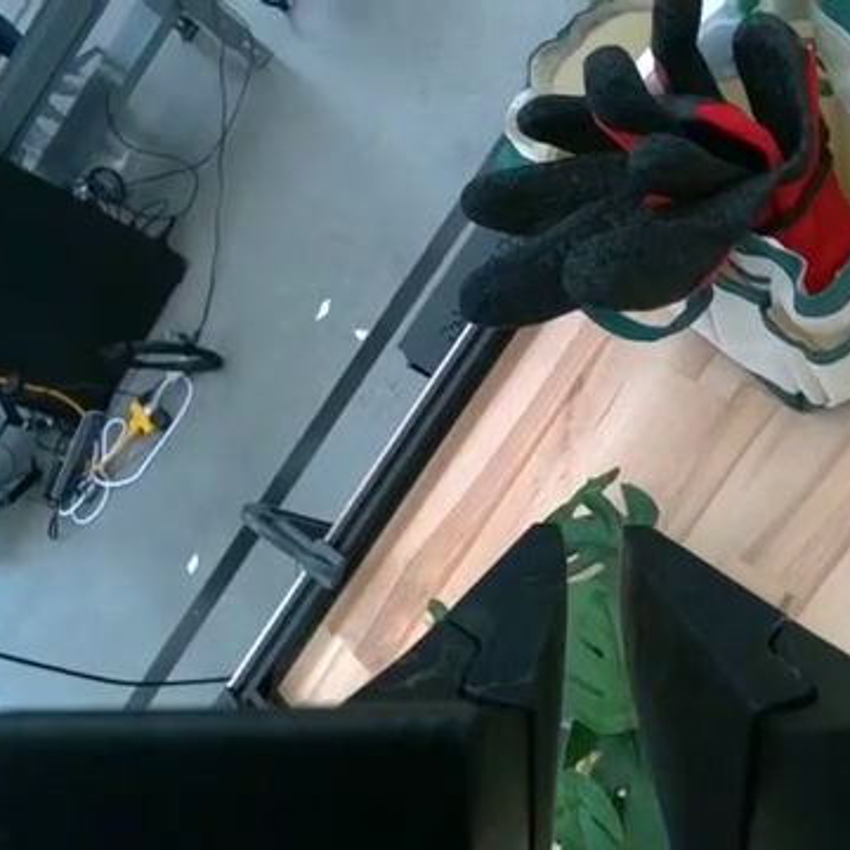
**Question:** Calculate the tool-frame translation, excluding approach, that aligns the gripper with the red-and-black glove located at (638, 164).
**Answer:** Right by 2.9 cm, up by 5.2 cm

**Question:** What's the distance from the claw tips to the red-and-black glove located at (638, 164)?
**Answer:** About 20.0 cm

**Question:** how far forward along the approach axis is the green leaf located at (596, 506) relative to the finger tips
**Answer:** About 22.0 cm

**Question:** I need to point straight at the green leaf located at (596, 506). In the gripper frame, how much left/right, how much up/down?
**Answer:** Right by 2.1 cm, down by 9.6 cm

